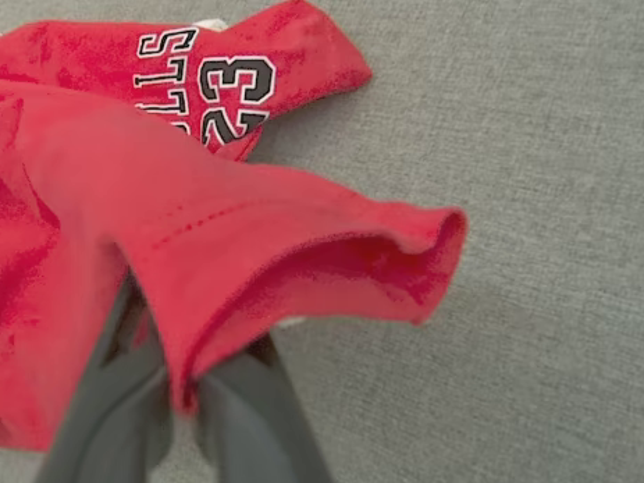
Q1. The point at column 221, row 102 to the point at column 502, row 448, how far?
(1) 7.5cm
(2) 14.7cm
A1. 2

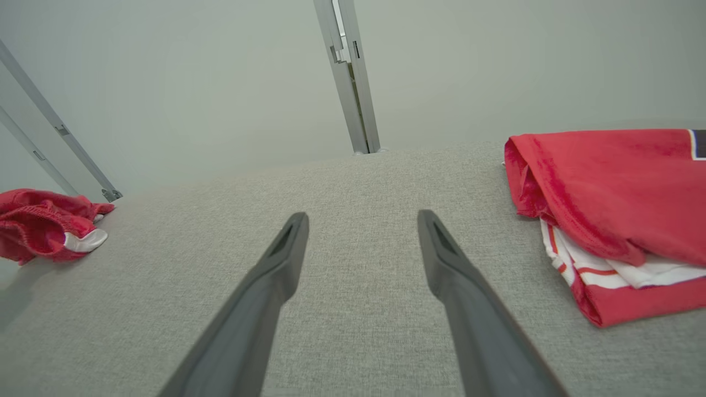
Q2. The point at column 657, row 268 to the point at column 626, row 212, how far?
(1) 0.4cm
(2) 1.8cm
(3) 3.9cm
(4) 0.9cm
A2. 3

